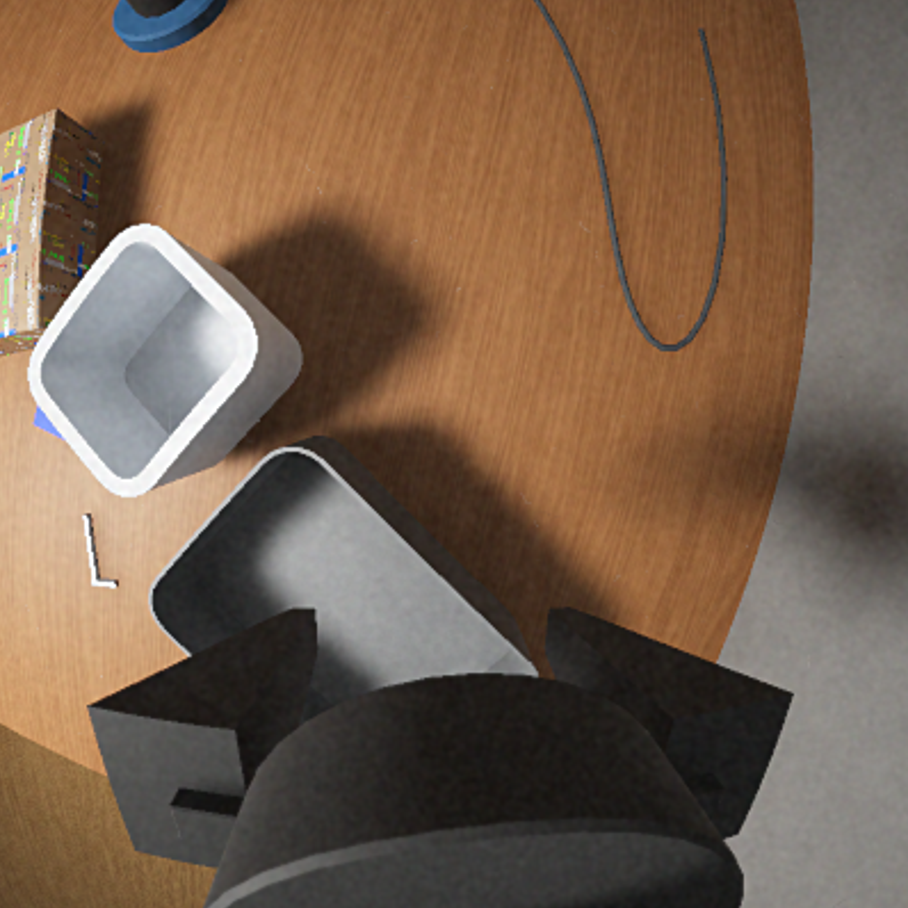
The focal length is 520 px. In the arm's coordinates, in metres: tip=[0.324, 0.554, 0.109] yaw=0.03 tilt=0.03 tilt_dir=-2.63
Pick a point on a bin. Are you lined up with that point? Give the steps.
Bin: at (334, 576)
Where the gripper would land: (426, 519)
Offset right in the image ≈ -0.054 m
Offset up in the image ≈ -0.035 m
Image right, in the arm's axes = (cos(yaw), sin(yaw)) = (cos(0.03), sin(0.03)) = (1.000, 0.030)
Image up, in the arm's axes = (-sin(yaw), cos(yaw)) = (-0.030, 1.000)
Move = offset right × image right + offset up × image up = -0.054 × (1.000, 0.030) + (-0.035) × (-0.030, 1.000) = (-0.053, -0.037) m
Target = tip + move = (0.324, 0.554) + (-0.053, -0.037) = (0.271, 0.517) m
Length of the move = √((-0.053)² + (-0.037)²) = 0.065 m
Lined up (within 0.02 m)? 0.065 ≥ 0.02, so no
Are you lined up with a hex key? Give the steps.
Hex key: at (94, 560)
Where the gripper would land: (426, 519)
Offset right in the image ≈ -0.224 m
Offset up in the image ≈ -0.035 m
Image right, in the arm's axes = (cos(yaw), sin(yaw)) = (cos(0.03), sin(0.03)) = (1.000, 0.030)
Image up, in the arm's axes = (-sin(yaw), cos(yaw)) = (-0.030, 1.000)
Move = offset right × image right + offset up × image up = -0.224 × (1.000, 0.030) + (-0.035) × (-0.030, 1.000) = (-0.223, -0.042) m
Target = tip + move = (0.324, 0.554) + (-0.223, -0.042) = (0.101, 0.512) m
Length of the move = √((-0.223)² + (-0.042)²) = 0.227 m
Lined up (within 0.02 m)? 0.227 ≥ 0.02, so no
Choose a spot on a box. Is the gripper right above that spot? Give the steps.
Box: at (12, 238)
Where the gripper would land: (426, 519)
Offset right in the image ≈ -0.244 m
Offset up in the image ≈ 0.173 m
Image right, in the arm's axes = (cos(yaw), sin(yaw)) = (cos(0.03), sin(0.03)) = (1.000, 0.030)
Image up, in the arm's axes = (-sin(yaw), cos(yaw)) = (-0.030, 1.000)
Move = offset right × image right + offset up × image up = -0.244 × (1.000, 0.030) + 0.173 × (-0.030, 1.000) = (-0.249, 0.166) m
Target = tip + move = (0.324, 0.554) + (-0.249, 0.166) = (0.075, 0.720) m
Length of the move = √((-0.249)² + 0.166²) = 0.299 m
Lined up (within 0.02 m)? 0.299 ≥ 0.02, so no
